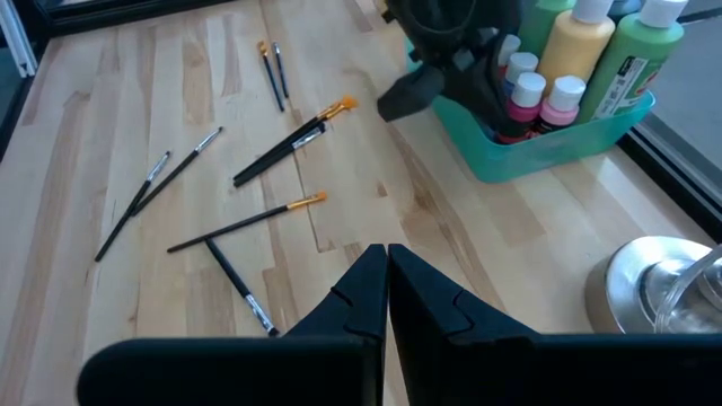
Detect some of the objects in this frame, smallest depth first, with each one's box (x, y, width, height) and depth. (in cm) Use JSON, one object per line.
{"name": "metal bowl", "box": [585, 237, 137, 96], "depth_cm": 28.5}
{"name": "green paint bottle", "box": [576, 0, 111, 124], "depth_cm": 30.5}
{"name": "yellow paint bottle", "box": [537, 0, 78, 95], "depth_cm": 31.6}
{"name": "pink paint bottle", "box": [532, 76, 55, 60], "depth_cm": 33.5}
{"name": "black paintbrush", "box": [205, 239, 74, 98], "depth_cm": 34.5}
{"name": "teal plastic bin", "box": [432, 91, 223, 92], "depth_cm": 36.3}
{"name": "black paintbrush", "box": [234, 122, 92, 65], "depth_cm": 42.4}

